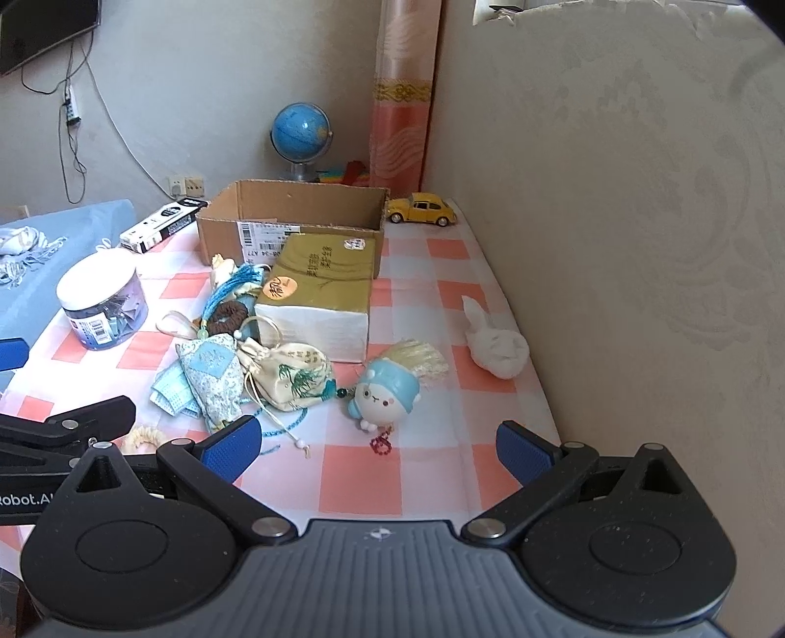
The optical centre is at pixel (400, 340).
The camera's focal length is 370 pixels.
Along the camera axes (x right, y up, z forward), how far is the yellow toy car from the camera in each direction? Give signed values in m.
[0.061, 0.205, 0.550]
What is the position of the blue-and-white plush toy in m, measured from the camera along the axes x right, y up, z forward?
[0.006, -0.032, 0.259]
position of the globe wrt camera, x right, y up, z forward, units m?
[-0.266, 0.663, 1.043]
